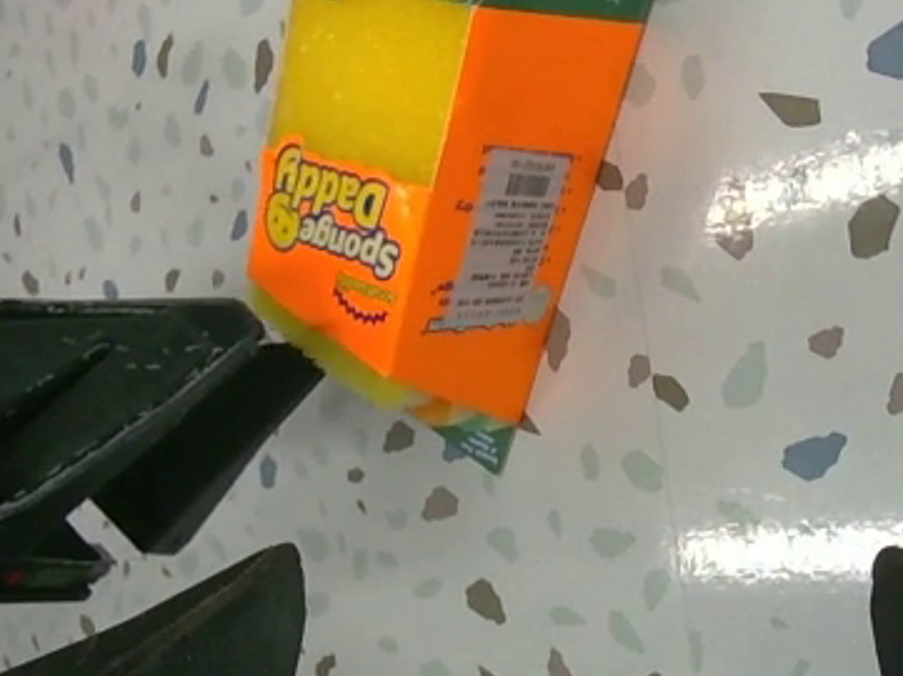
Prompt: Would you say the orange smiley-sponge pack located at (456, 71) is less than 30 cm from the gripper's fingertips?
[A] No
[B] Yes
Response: [B]

